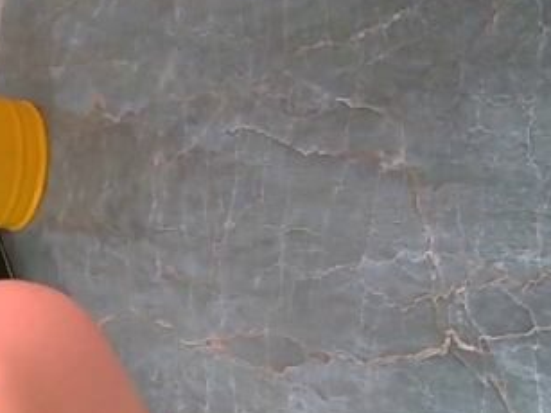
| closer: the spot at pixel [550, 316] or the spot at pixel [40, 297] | spot at pixel [40, 297] |
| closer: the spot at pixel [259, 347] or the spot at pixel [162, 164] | spot at pixel [259, 347] |
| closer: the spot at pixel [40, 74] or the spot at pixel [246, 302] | spot at pixel [246, 302] |
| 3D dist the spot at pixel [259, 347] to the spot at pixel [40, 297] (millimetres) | 221 |
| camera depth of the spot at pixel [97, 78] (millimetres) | 425 |
